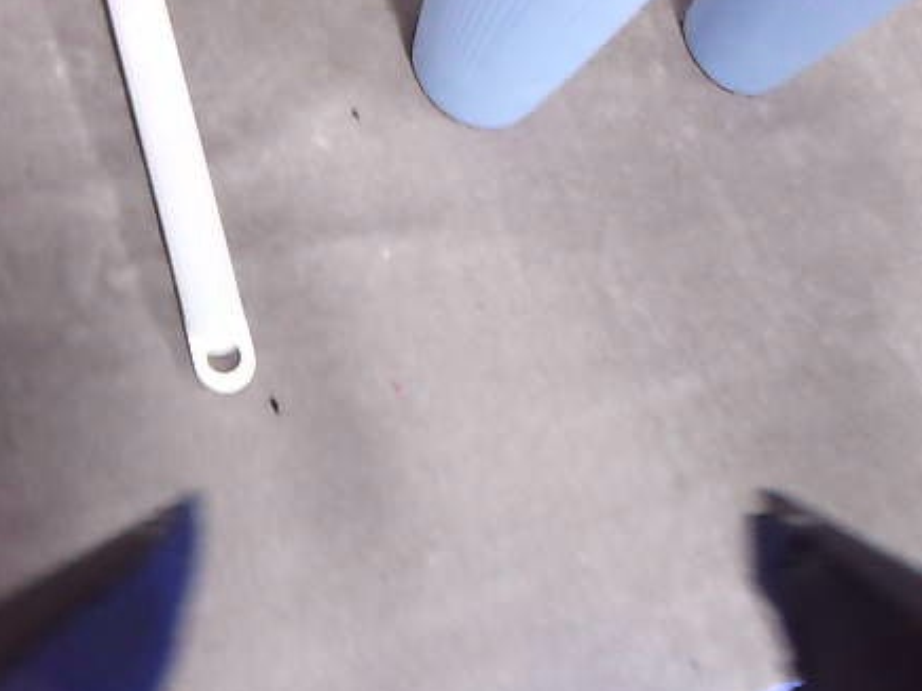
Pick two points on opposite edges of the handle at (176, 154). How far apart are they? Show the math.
True span ≈ 1.9 cm
Opposite edges: (146, 162), (202, 148)
Span in the image = √((202 - 146)² + (162 - 148)²) = 58 px
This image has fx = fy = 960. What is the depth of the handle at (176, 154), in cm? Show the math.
Distance from the camera = focal length · true span / span in the image = 960 · 1.9 / 58 = 31.4 cm
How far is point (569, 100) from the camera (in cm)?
41.0
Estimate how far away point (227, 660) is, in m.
0.285
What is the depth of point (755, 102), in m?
0.452
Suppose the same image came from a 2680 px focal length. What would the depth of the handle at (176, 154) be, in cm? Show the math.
Distance from the camera = focal length · true span / span in the image = 2680 · 1.9 / 58 = 87.8 cm
